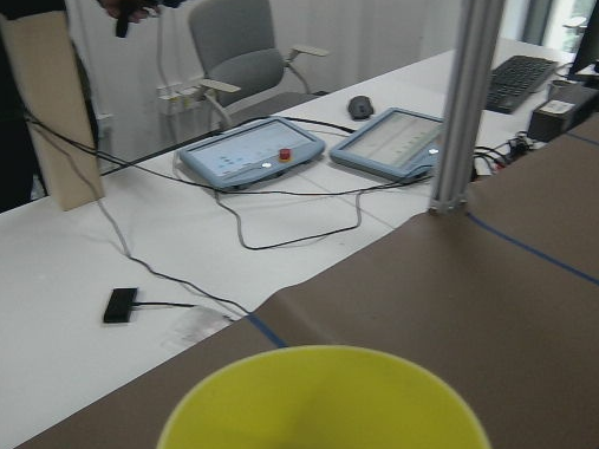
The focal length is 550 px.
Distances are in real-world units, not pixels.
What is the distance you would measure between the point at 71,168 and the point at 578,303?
3.048 ft

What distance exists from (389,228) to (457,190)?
19.5 centimetres

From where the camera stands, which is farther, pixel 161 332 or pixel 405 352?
pixel 161 332

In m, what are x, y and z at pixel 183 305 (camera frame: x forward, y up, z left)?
(0.891, -0.132, 0.189)

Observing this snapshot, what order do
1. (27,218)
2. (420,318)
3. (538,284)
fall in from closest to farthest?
(420,318)
(538,284)
(27,218)

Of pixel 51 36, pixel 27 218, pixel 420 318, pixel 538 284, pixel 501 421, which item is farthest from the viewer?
pixel 27 218

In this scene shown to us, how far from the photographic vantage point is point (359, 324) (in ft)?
2.319

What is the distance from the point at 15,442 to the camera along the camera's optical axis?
68.7 cm

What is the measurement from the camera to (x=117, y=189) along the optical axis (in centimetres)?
119.5

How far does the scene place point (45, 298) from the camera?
90.9cm

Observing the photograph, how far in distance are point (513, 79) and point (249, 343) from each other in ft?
4.277

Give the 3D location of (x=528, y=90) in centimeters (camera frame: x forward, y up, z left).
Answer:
(155.9, 37.7, -64.3)

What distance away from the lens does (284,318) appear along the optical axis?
2.354 feet

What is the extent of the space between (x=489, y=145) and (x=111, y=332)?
947 mm

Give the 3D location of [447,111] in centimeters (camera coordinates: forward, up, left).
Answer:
(81.9, 16.7, -21.8)

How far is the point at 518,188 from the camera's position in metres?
0.972

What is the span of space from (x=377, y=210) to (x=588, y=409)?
1.895ft

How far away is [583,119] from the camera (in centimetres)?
137.6

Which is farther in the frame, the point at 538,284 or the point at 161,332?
the point at 161,332

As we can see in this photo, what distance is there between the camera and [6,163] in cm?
130.7

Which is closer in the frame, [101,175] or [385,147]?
[101,175]

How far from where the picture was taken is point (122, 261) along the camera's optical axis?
98.6 centimetres

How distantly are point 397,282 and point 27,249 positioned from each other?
69.7 centimetres
